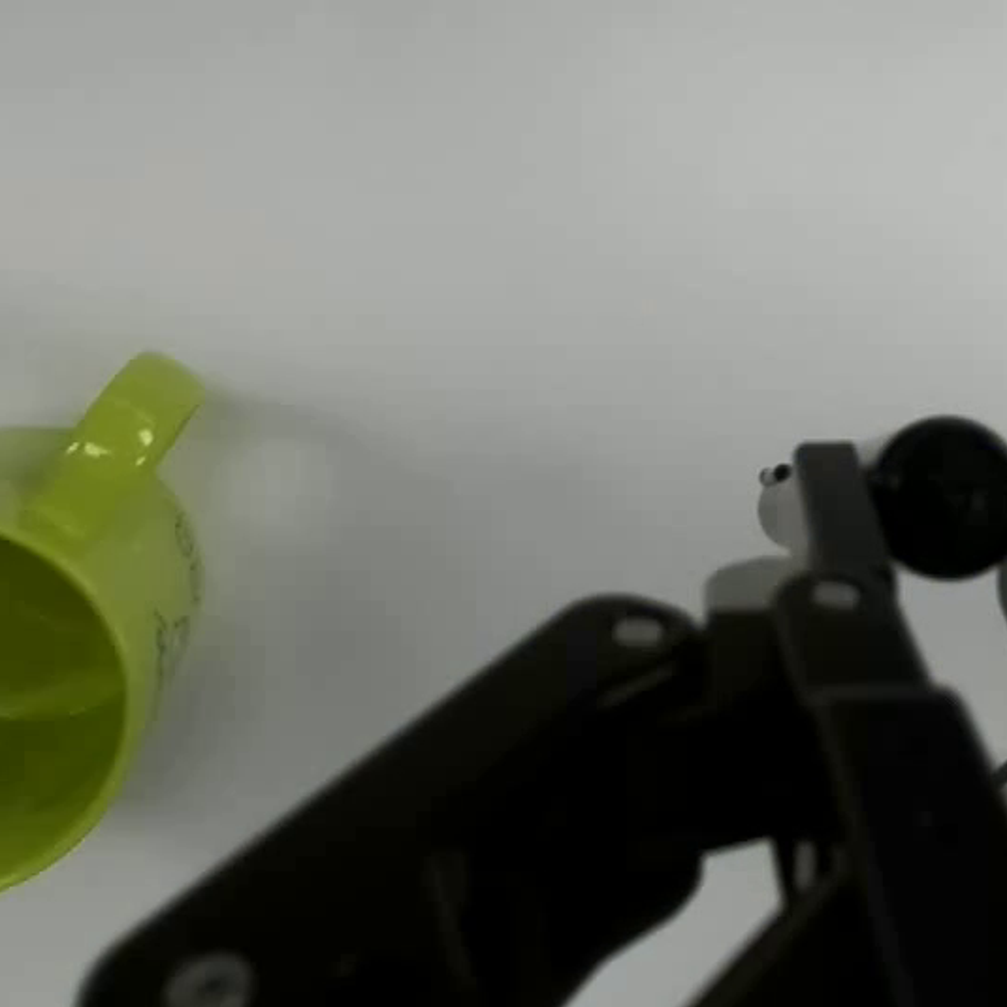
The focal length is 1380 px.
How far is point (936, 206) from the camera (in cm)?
40.3
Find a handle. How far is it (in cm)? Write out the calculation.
Location: (138, 415)
Edge pixels: (60, 529), (175, 362)
Size in pixels = sqrt((175 - 60)^2 + (529 - 362)^2) = 203 px
Physical size: about 4.5 cm
Depth = focal length * physical size / size in pixels = 1380 * 4.5 / 203 = 30.6 cm
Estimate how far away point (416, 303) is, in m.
0.380
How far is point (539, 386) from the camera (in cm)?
39.1
